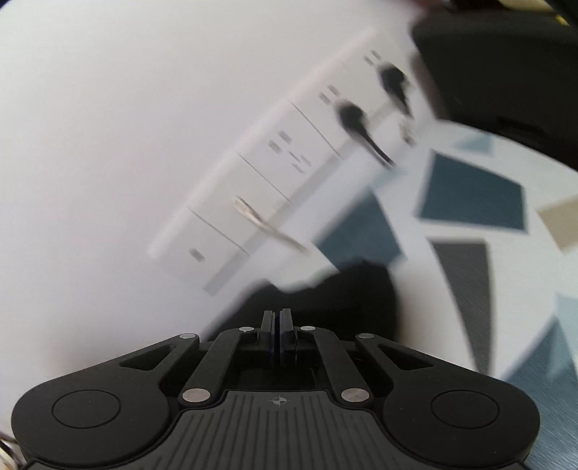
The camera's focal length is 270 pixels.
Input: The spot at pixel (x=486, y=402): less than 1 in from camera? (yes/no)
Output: no
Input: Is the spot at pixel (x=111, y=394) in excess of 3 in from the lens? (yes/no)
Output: no
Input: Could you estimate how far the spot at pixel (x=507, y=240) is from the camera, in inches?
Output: The camera sees the spot at pixel (x=507, y=240) at a depth of 6.8 in.
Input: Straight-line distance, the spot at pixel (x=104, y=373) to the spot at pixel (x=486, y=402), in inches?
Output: The segment joining the spot at pixel (x=104, y=373) and the spot at pixel (x=486, y=402) has a length of 3.9 in.
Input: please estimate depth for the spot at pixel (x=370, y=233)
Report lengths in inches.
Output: From where the picture was taken, the spot at pixel (x=370, y=233) is about 12.0 in away.
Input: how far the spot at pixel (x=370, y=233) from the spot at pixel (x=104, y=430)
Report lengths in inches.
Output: The spot at pixel (x=104, y=430) lies at a distance from the spot at pixel (x=370, y=233) of about 12.2 in.
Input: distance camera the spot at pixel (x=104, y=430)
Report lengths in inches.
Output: From the lens, the spot at pixel (x=104, y=430) is about 1.5 in away.
